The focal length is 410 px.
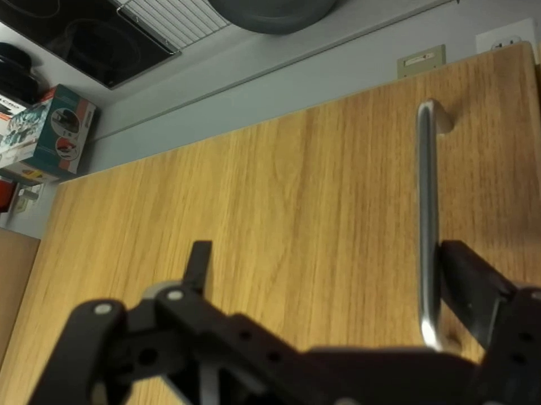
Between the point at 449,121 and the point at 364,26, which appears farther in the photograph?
the point at 364,26

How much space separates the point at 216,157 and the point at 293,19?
2.026ft

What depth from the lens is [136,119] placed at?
1.126 meters

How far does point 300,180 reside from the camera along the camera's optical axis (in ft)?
0.801

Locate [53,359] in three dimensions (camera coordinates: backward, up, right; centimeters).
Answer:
(-8.7, -3.5, -4.8)

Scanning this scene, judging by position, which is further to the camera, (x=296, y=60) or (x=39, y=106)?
(x=39, y=106)

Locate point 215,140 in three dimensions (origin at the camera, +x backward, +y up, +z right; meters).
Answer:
(-0.307, 0.046, -0.041)

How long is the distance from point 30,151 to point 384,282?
1150mm

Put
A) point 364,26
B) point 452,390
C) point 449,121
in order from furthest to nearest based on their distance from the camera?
point 364,26, point 449,121, point 452,390

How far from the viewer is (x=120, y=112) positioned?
1.190 metres

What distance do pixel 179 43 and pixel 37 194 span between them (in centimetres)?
78.7

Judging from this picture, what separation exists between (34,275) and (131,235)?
6.40 inches

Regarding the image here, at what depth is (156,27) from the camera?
90.8 cm

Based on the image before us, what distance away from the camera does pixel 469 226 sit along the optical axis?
0.601 feet

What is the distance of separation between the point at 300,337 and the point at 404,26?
642mm

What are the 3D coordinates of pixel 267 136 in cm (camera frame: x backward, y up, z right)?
(-27.3, 4.3, -0.2)

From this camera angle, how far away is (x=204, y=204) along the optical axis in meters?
0.288

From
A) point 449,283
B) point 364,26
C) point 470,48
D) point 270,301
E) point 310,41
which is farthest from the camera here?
point 310,41

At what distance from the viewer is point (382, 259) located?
199 millimetres

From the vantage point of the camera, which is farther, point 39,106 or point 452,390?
point 39,106

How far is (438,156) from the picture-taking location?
203mm

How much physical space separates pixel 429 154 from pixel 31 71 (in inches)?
48.50

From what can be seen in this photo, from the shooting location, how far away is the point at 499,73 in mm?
199
